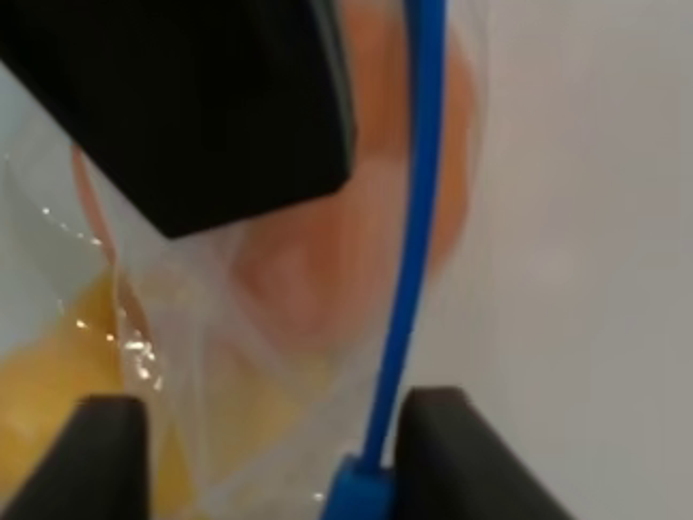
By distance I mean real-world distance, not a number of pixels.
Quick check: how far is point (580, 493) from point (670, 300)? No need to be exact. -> 5 cm.
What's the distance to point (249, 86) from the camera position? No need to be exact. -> 13 cm.
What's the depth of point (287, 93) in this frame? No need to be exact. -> 13 cm.
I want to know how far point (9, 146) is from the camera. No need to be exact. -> 36 cm.
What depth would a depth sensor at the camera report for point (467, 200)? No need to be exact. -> 29 cm.
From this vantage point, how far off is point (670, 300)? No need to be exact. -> 27 cm.
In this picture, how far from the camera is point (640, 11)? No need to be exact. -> 27 cm.
